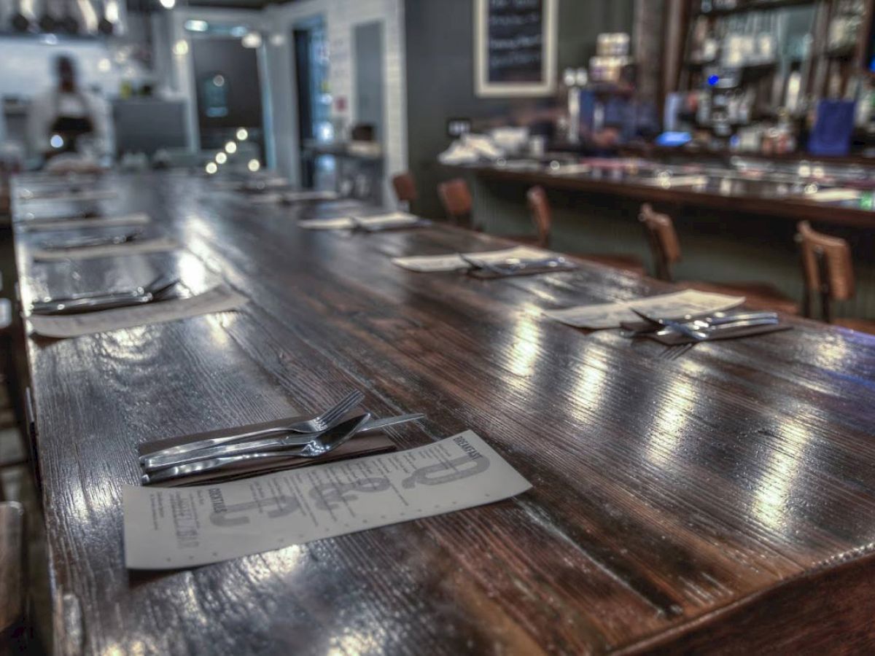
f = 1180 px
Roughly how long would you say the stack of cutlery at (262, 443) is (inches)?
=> 9.3
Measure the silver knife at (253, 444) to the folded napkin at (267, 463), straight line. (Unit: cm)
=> 2.9
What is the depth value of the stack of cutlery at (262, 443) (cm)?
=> 97.7
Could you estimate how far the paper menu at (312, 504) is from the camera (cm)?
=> 90.1
